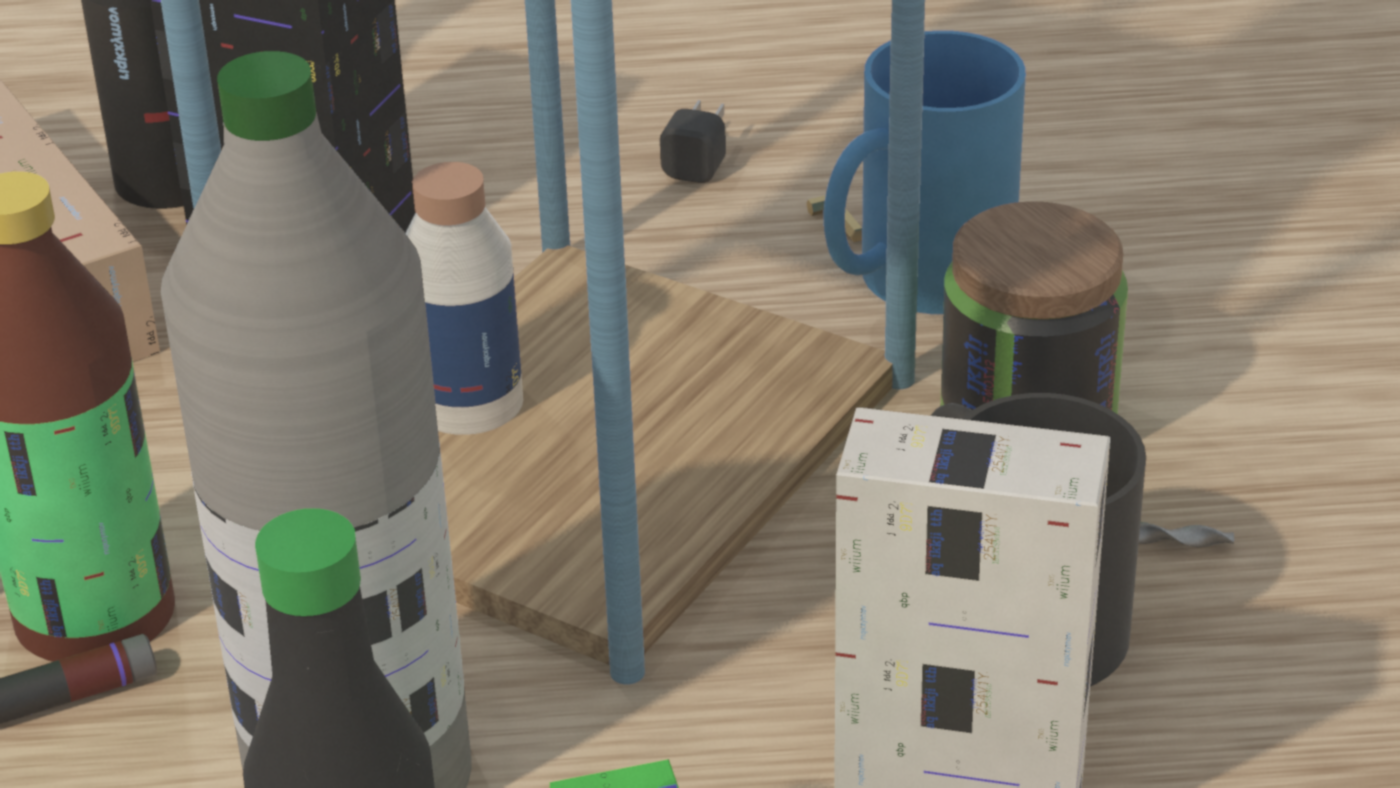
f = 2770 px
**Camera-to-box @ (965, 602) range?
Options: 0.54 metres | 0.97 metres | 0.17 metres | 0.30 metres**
0.97 metres

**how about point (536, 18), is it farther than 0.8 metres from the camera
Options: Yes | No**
Yes

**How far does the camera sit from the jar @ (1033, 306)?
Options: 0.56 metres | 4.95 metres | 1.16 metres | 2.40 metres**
1.16 metres

